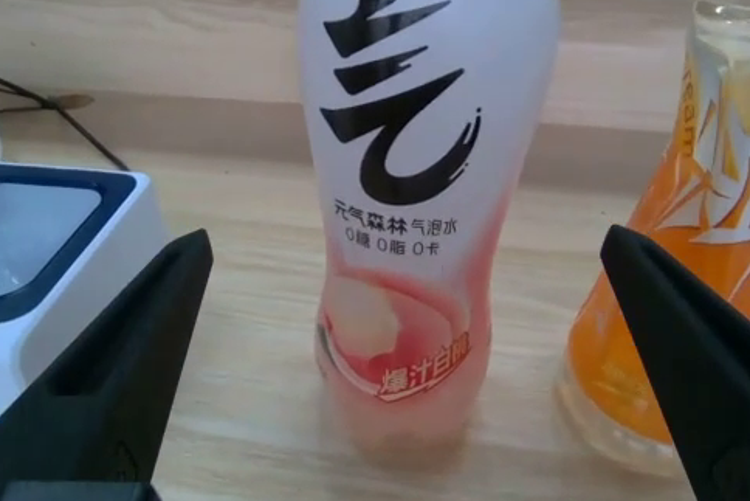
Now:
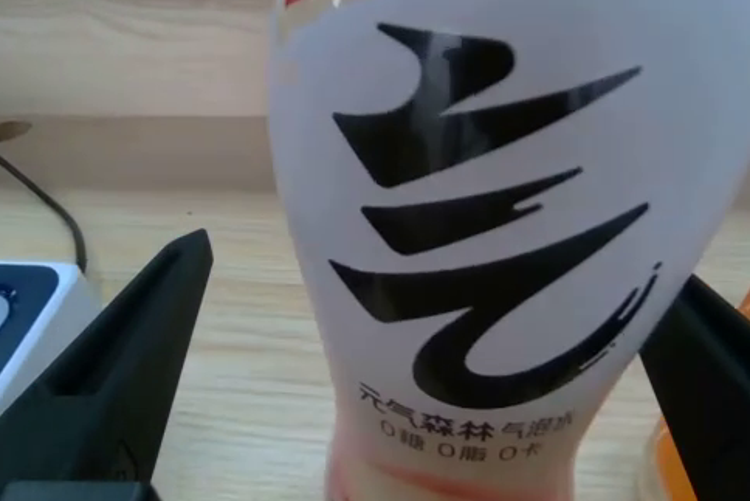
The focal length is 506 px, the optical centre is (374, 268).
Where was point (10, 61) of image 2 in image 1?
[82, 42]
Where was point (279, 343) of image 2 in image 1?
[291, 268]
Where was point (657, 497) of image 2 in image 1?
[570, 382]
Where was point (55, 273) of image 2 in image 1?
[133, 179]
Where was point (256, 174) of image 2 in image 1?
[283, 147]
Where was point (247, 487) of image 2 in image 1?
[257, 358]
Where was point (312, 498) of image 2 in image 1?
[305, 368]
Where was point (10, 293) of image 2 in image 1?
[102, 188]
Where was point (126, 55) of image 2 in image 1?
[180, 42]
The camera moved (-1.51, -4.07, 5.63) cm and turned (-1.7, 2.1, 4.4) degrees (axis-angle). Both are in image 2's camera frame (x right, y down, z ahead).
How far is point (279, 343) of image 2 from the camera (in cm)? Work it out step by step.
In image 1: (291, 268)
Lens distortion: small
Corrected for the turn = (291, 268) rotated by (1.7, -2.1, -4.4) degrees = (271, 260)
Parallax in y = 260 - 343 = -83 px
Pixels from centre = 260 - 268 = -8 px
Depth = (focal length × move down - pixels from centre × move ahead) / parallax = (506 × (-4.07) - (-8) × 5.63) / (-83) = (-2059.42 - (-45.04)) / (-83) = -2014.38 / (-83) = 24.3 cm
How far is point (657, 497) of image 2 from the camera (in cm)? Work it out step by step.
In image 1: (570, 382)
Lens distortion: small
Corrected for the turn = (570, 382) rotated by (1.7, -2.1, -4.4) degrees = (555, 351)
Parallax in y = 351 - 497 = -146 px
Pixels from centre = 351 - 268 = 83 px
Depth = (focal length × move down - pixels from centre × move ahead) / parallax = (506 × (-4.07) - 83 × 5.63) / (-146) = (-2059.42 - 467.29) / (-146) = -2526.71 / (-146) = 17.3 cm
